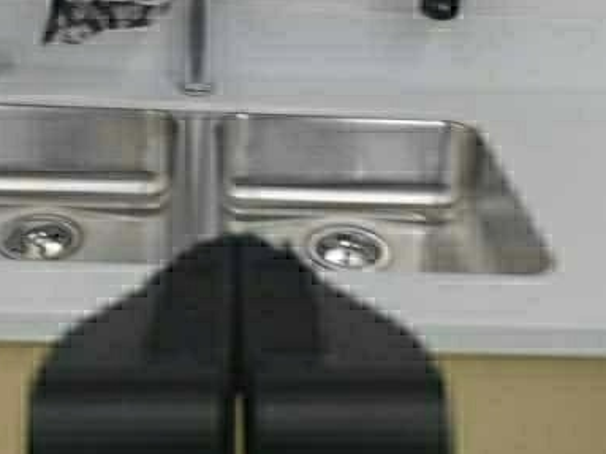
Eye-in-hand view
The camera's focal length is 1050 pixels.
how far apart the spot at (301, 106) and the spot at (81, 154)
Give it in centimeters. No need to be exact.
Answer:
Approximately 29cm
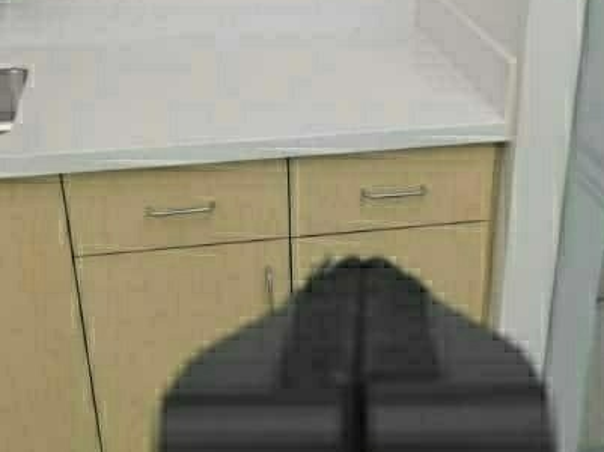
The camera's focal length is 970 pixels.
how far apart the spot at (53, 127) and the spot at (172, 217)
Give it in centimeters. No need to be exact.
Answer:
Approximately 22cm
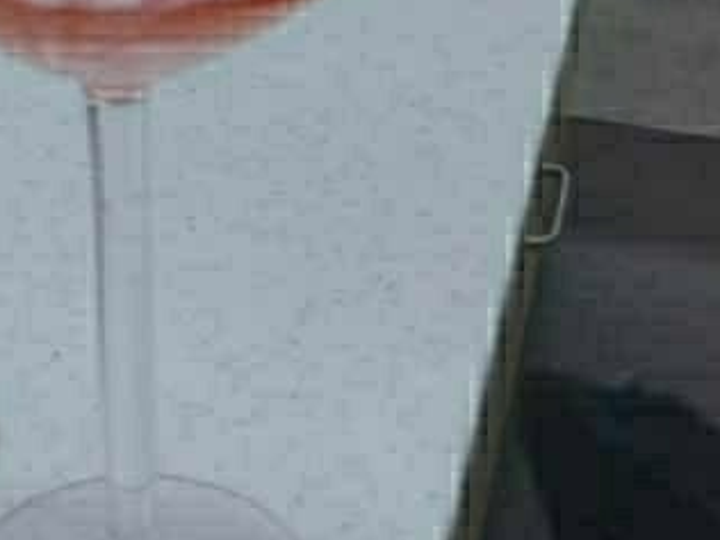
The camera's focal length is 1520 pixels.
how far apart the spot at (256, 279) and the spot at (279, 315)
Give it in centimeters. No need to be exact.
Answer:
Approximately 2cm
